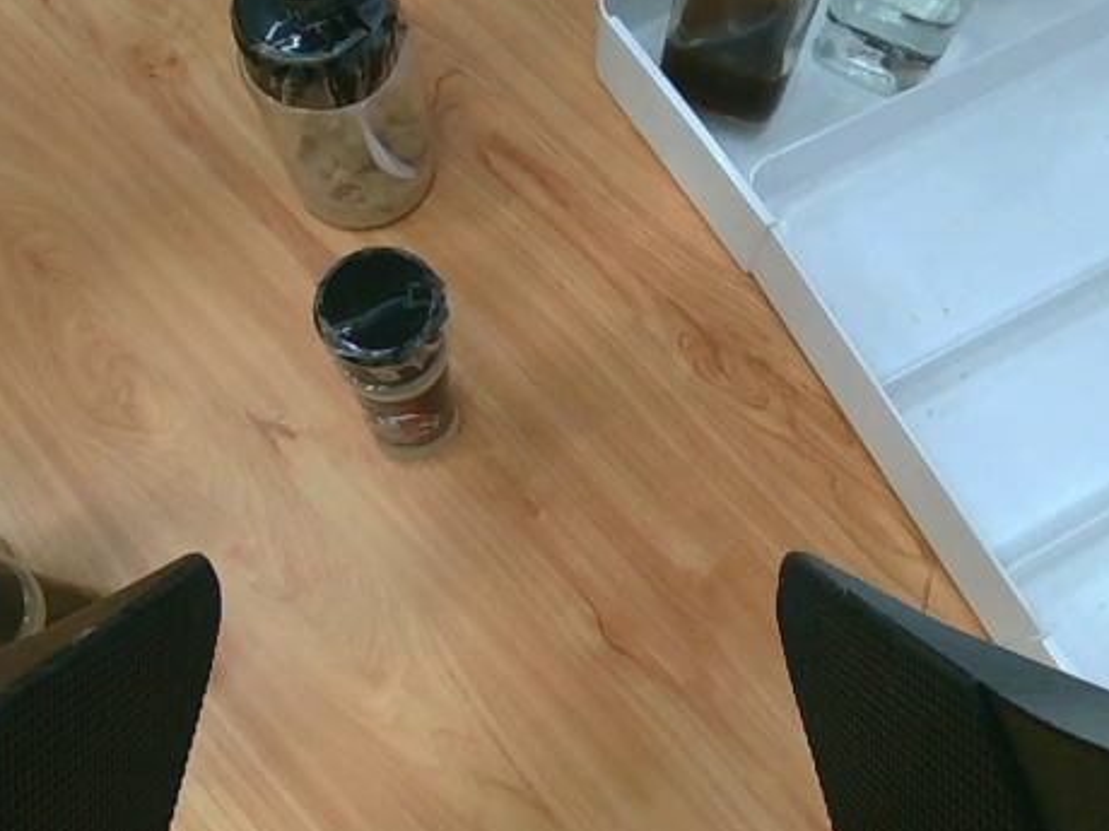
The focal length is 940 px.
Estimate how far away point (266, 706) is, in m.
0.358
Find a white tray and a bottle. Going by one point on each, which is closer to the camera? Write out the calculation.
White tray: at (1016, 258), depth ~ 39.8 cm
Bottle: at (326, 42), depth ~ 31.2 cm
Comparison: 31.2 < 39.8
Closer: bottle
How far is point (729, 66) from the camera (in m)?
0.371
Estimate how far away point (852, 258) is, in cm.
40.0
